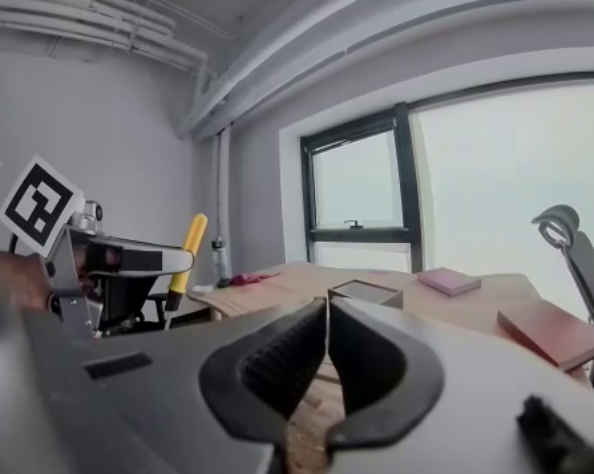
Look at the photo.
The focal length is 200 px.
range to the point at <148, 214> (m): 1.8
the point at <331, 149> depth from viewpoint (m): 1.6
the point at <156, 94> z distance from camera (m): 1.6
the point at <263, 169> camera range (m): 1.7
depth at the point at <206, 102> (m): 1.3
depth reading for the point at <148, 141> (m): 1.7
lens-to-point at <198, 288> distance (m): 1.1
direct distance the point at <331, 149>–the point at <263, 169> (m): 0.6
